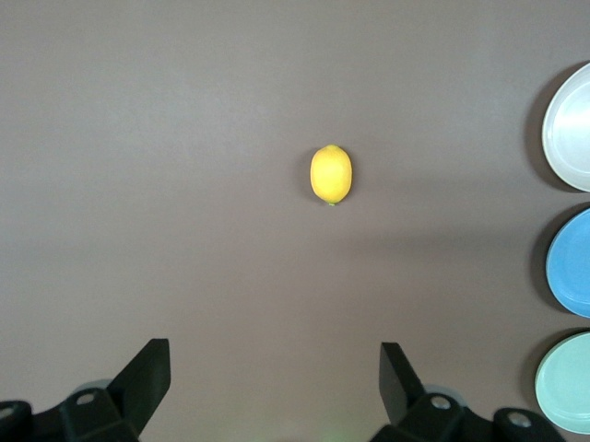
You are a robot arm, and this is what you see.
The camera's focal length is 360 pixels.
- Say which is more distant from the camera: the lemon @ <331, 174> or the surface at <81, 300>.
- The surface at <81, 300>
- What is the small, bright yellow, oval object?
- a lemon
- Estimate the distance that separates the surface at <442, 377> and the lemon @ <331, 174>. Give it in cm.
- Roughly 43.3 centimeters
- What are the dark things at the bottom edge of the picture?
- black robot gripper fingers
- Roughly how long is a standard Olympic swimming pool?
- 50 metres
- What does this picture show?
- A yellow lemon lies on a plain greyish surface, with white, blue and mint green round dishes along the right side and two black gripper parts at the bottom.
